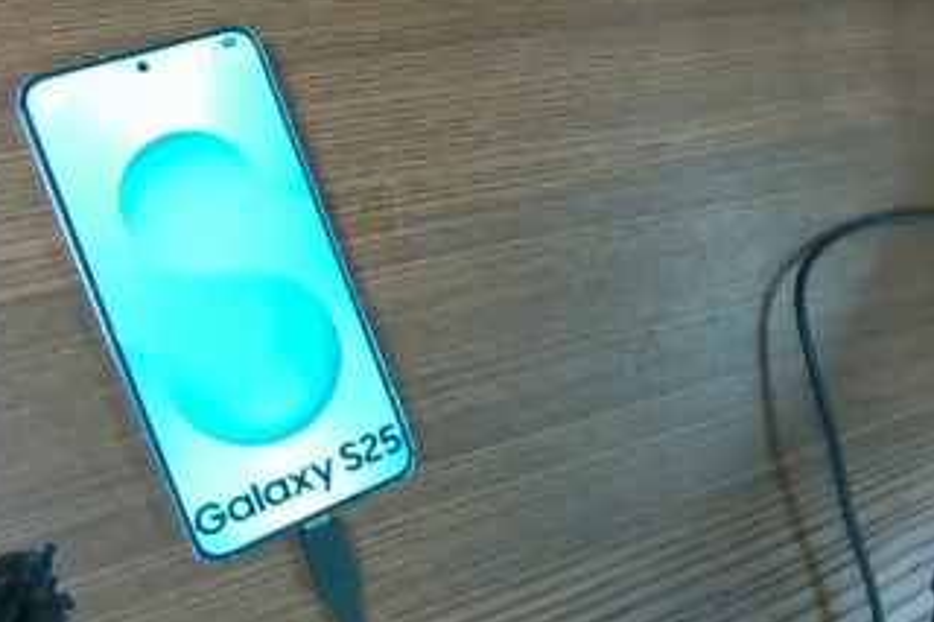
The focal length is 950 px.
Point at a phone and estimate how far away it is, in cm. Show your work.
Position in the image: (159, 127)
Edges: (131, 54), (309, 517)
Apparent size = sqrt((309 - 131)^2 + (517 - 54)^2) = 496 px
Physical size: about 14.4 cm
Depth = focal length * physical size / apparent size = 950 * 14.4 / 496 = 27.6 cm
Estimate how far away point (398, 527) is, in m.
0.29
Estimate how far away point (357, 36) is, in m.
0.31
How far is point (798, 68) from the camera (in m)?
0.38
